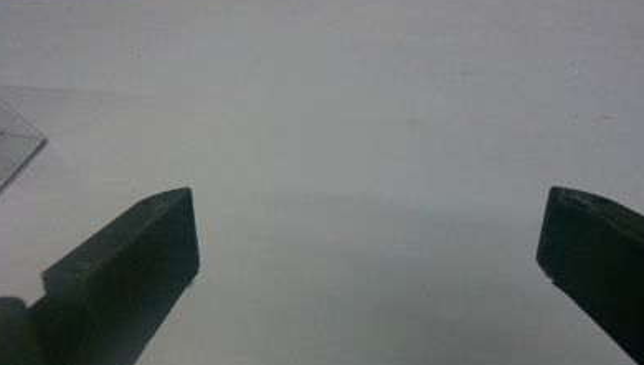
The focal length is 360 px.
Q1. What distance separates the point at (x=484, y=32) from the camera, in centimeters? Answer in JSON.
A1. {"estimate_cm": 24.6}

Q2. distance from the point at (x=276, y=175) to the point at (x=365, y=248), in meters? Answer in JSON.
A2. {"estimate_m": 0.067}

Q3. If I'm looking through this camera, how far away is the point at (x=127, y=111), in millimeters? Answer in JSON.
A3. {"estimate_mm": 265}

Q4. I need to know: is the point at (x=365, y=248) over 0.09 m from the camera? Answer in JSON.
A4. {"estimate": true}

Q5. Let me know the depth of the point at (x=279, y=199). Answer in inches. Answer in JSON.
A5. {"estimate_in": 7.6}

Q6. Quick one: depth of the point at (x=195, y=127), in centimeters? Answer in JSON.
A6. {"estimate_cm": 23.8}

